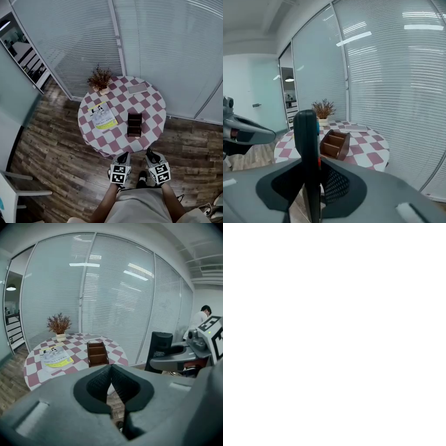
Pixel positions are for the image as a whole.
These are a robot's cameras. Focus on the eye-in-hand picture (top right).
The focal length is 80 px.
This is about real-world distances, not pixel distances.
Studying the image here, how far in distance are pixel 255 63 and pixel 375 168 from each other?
2.916m

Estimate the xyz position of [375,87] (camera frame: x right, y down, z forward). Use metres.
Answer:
(0.382, -0.222, 0.725)

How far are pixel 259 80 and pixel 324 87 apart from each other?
1908 millimetres

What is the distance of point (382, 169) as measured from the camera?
0.287 metres

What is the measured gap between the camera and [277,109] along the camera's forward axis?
194.4 cm

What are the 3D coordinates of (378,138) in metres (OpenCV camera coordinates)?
(0.317, 0.183, 0.547)

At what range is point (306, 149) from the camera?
0.073 m

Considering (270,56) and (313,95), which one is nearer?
(313,95)

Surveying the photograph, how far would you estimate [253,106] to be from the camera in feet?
4.553

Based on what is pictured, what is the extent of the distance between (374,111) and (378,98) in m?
0.116

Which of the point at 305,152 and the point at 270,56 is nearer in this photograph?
the point at 305,152

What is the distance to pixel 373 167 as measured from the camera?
30.3cm

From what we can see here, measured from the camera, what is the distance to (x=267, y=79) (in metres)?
1.662

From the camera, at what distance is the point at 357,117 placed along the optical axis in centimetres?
87.6

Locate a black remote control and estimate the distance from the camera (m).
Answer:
[306, 155], 0.074 m

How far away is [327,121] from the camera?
31.53 inches

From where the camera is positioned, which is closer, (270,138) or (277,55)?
(270,138)

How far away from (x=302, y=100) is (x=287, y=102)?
117.9cm
